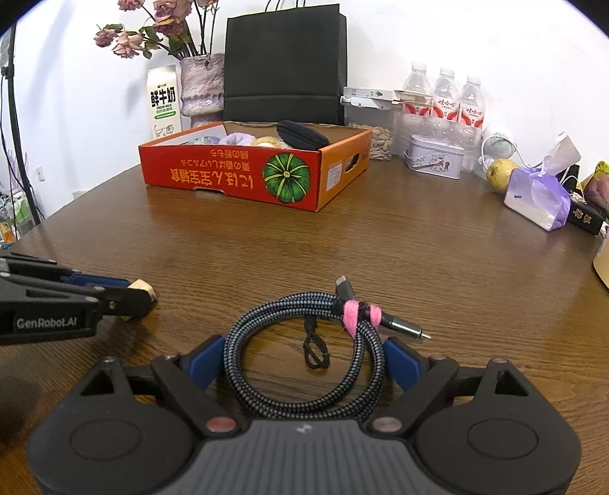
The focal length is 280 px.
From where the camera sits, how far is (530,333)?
0.165 metres

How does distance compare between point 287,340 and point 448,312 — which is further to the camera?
point 448,312

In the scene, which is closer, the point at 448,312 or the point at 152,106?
the point at 448,312

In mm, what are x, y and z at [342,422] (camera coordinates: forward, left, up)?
(56, -8, -33)

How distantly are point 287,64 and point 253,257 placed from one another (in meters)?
0.437

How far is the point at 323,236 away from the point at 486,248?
17.9cm

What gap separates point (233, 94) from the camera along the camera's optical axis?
0.500 m

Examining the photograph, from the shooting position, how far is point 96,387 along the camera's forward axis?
6.6cm

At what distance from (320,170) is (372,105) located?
285 millimetres

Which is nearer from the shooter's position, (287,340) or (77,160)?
(287,340)

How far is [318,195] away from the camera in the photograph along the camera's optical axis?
295 mm

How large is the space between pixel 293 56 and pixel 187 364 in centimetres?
55.4

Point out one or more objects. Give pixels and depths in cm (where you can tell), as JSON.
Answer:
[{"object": "small yellow block", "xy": [144, 286], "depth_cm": 18.2}, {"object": "coiled braided cable", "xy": [305, 354]}, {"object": "wooden table", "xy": [438, 248], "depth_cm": 25.7}]

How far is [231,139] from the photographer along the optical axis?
1.308 feet

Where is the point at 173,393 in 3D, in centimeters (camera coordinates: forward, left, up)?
(6.6, 3.6, -3.2)

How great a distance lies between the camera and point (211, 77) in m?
0.479

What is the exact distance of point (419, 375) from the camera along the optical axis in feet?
0.315

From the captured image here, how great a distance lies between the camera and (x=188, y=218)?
0.302 meters
